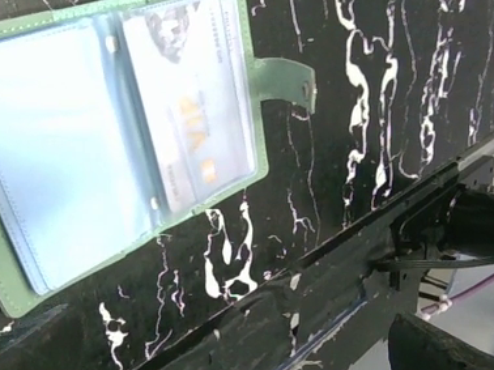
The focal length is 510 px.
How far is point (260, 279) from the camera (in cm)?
31.9
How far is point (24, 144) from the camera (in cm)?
18.5
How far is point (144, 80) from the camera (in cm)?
21.3
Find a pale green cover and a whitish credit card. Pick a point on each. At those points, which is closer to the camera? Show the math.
Pale green cover: pixel (277, 79), depth ≈ 26.9 cm
Whitish credit card: pixel (181, 42), depth ≈ 22.2 cm
Comparison: 22.2 < 26.9
Answer: whitish credit card
